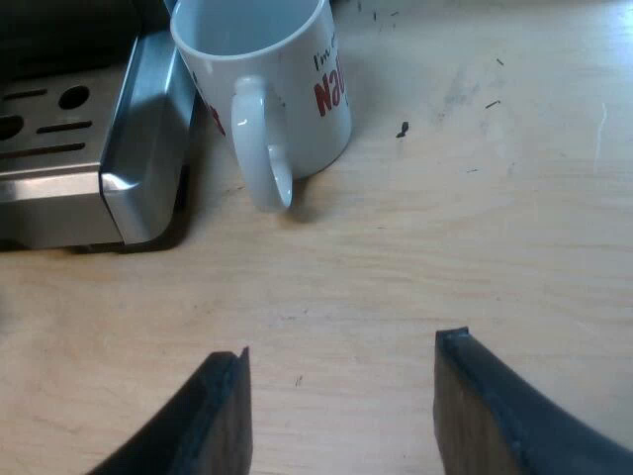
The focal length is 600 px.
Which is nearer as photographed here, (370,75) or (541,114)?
(541,114)

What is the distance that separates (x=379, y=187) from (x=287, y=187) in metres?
0.056

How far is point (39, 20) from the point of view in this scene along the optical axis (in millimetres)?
375

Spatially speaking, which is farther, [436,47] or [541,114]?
[436,47]

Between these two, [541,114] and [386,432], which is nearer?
[386,432]

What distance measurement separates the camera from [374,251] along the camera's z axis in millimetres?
322

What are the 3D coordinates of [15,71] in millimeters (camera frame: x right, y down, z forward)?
(-190, -109, 374)

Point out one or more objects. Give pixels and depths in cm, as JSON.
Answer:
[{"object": "white mug", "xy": [272, 84], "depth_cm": 29.4}]

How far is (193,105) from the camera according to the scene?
0.375 metres

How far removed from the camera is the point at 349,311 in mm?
306

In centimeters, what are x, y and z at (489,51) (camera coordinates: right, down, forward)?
(10.3, -12.5, 38.5)

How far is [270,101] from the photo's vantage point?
0.297m

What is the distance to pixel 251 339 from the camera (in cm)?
30.8

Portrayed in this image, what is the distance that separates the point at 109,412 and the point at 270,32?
8.78 inches

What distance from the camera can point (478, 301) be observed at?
295 millimetres

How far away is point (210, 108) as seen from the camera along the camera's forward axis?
1.071 ft

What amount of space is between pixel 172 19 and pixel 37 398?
0.206m

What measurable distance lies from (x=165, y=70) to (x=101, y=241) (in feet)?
0.346
